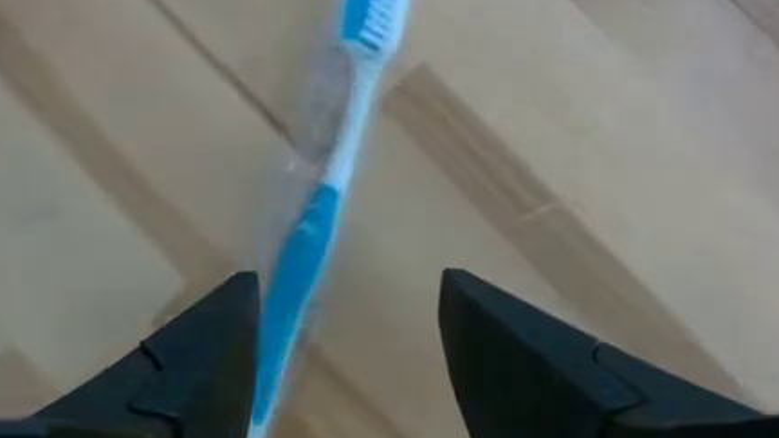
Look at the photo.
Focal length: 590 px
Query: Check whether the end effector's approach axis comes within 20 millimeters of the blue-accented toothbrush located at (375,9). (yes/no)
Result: No.
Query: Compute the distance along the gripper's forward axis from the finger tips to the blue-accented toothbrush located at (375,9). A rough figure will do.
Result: Around 0.06 meters forward.
